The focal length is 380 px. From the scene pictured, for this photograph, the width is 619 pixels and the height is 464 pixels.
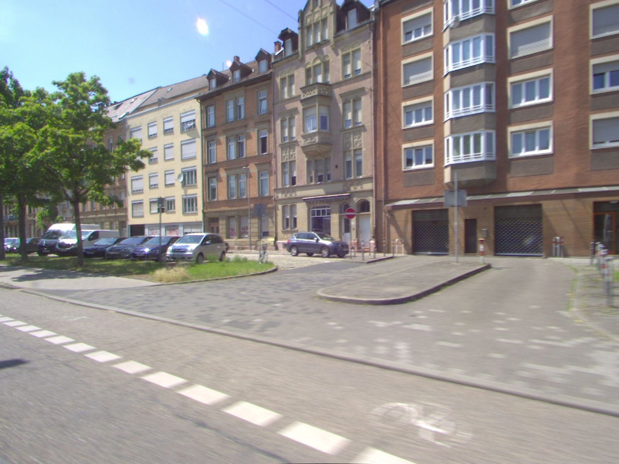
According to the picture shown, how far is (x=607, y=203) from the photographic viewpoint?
1937cm

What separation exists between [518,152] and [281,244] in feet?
62.2

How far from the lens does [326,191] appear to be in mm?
29490

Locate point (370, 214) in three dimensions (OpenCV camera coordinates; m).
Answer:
(4.36, -1.24, 26.86)

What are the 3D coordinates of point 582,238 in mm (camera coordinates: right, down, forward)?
(14155, 330, 19247)

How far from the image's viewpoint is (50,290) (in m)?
11.5

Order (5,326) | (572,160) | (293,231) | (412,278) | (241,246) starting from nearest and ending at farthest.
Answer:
(5,326) → (412,278) → (572,160) → (293,231) → (241,246)

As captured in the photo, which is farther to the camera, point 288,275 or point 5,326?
point 288,275

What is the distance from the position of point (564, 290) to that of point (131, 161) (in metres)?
19.1

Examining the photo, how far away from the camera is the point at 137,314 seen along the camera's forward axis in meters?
8.02

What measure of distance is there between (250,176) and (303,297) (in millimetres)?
26845

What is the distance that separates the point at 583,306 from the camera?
7.37 meters

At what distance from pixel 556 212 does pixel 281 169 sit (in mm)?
20547

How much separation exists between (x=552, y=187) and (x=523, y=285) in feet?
39.6

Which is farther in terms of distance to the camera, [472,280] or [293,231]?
[293,231]

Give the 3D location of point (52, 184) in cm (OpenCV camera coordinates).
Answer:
(-1376, -243, 2087)

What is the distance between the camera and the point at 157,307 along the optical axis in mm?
8590

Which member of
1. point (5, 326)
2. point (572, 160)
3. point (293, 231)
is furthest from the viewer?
point (293, 231)

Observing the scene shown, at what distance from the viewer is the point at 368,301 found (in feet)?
26.9

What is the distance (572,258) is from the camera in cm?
1884

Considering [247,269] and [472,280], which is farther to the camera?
[247,269]

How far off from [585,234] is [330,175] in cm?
1669

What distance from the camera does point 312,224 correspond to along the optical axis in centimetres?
3133
